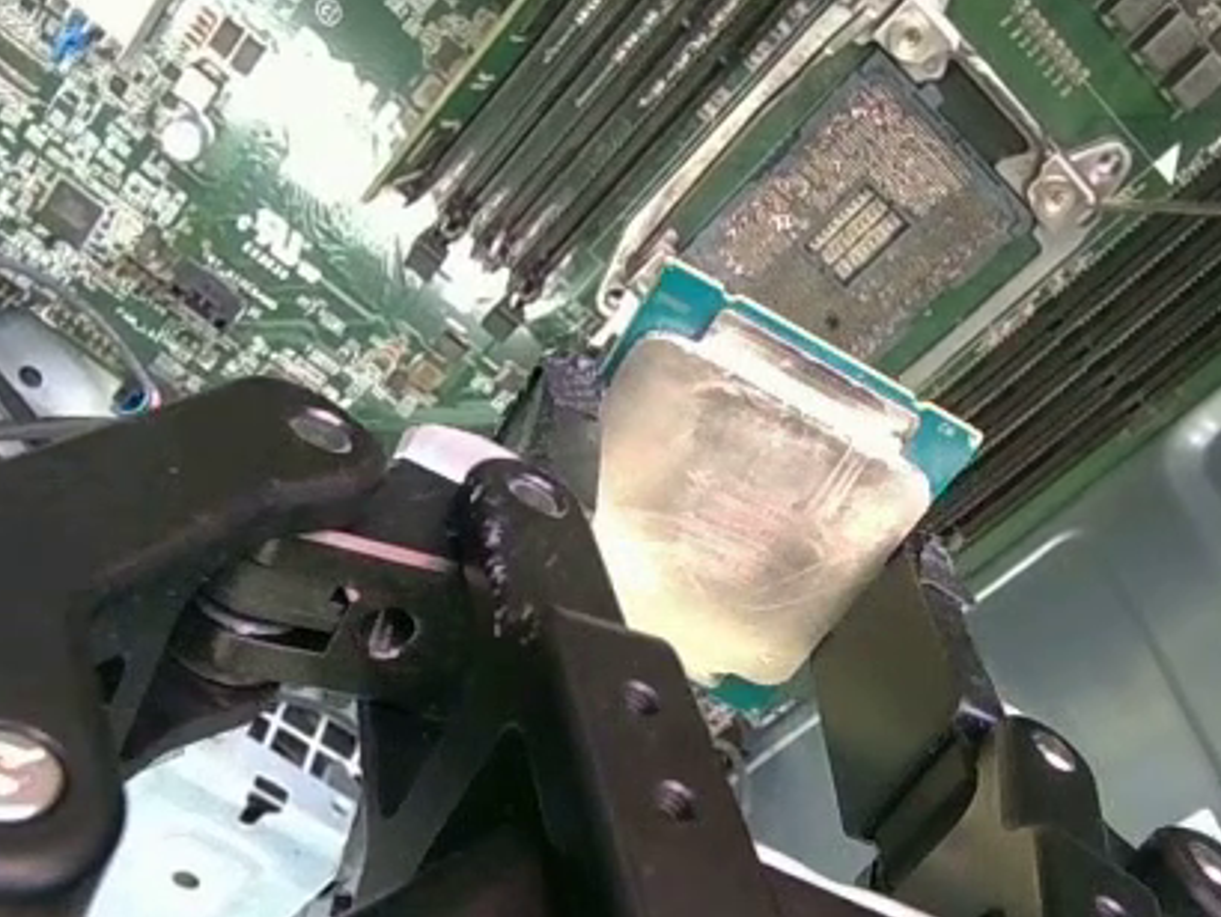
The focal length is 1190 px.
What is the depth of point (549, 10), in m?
0.231
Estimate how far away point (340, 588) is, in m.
0.104
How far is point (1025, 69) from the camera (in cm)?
23.8
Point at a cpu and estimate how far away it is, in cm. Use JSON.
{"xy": [751, 486], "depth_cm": 14.4}
